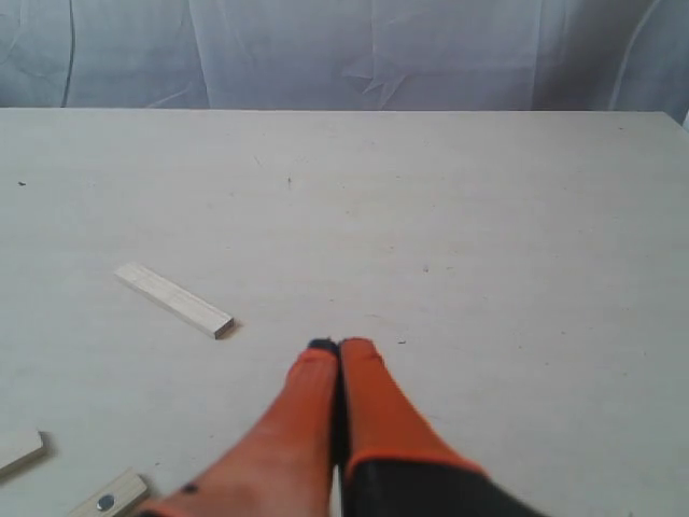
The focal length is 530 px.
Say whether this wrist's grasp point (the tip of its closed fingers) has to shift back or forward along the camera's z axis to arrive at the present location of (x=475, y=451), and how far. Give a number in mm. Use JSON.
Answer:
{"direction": "forward", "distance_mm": 169}

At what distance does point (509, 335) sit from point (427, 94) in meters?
0.519

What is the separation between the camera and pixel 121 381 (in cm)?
33.3

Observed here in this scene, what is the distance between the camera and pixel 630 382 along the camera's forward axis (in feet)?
1.068

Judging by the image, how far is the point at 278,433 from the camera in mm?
78

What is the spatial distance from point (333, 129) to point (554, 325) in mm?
369

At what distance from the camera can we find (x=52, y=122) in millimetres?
672

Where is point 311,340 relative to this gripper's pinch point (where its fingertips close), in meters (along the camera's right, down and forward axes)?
(-0.021, 0.037, 0.235)

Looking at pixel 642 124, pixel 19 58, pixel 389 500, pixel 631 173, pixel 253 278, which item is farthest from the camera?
pixel 19 58

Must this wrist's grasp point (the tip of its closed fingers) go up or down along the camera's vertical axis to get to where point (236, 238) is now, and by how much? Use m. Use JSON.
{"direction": "up", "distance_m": 0.031}

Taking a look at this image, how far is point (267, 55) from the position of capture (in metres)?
0.779

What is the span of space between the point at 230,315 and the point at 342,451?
0.288 m

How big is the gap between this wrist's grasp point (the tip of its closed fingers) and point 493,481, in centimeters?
19.7

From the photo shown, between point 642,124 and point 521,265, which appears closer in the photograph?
point 521,265

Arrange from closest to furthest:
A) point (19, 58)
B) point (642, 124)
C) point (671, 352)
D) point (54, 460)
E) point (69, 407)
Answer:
point (54, 460) → point (69, 407) → point (671, 352) → point (642, 124) → point (19, 58)

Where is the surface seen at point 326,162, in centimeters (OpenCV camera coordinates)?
(-1.8, -8.1, 57.0)

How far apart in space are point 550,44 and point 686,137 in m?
0.231

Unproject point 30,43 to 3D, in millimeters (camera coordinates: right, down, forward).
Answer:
(-468, -290, 801)

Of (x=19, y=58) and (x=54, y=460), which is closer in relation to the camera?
(x=54, y=460)

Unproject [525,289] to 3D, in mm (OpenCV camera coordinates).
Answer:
(136, 38, 396)

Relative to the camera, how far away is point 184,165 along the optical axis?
569mm

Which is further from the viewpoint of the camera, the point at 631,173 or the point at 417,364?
the point at 631,173

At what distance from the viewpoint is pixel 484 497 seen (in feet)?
0.209

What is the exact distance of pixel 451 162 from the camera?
56.5 centimetres

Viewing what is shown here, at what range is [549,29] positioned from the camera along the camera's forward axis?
0.734m

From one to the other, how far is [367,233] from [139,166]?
27.2 centimetres
